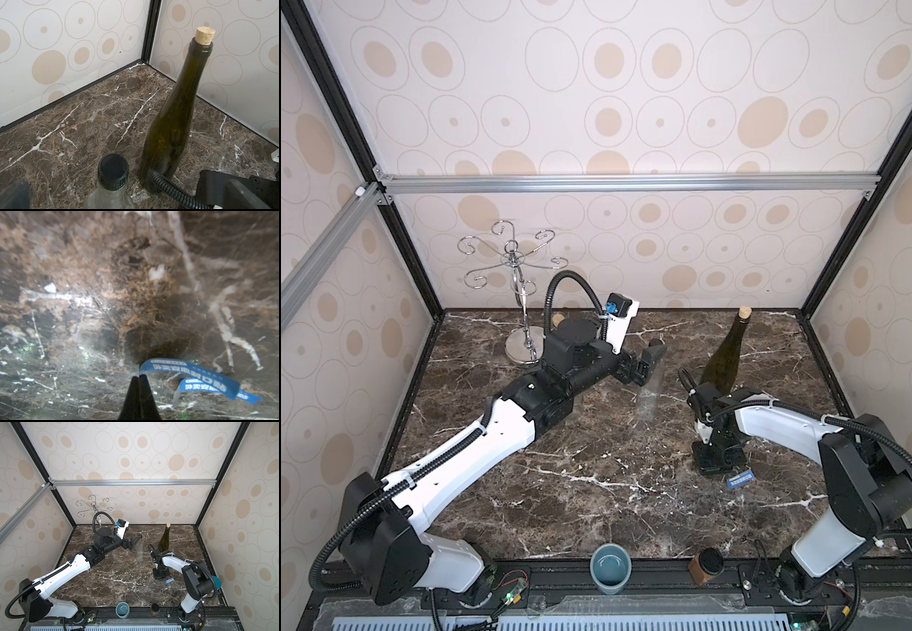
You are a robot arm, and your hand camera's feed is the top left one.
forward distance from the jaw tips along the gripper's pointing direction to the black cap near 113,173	5.6 centimeters
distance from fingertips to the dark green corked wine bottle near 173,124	23.1 centimeters
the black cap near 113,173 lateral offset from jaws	left 1.0 centimeters
